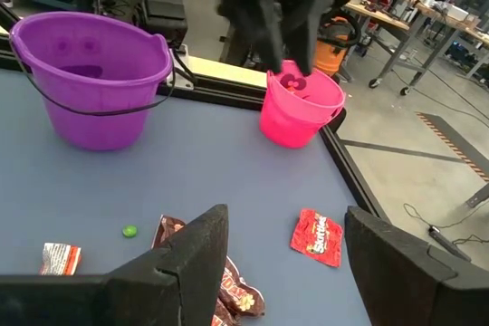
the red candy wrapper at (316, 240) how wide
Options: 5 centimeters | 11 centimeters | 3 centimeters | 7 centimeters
7 centimeters
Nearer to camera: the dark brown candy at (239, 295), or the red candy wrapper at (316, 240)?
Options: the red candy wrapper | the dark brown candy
the dark brown candy
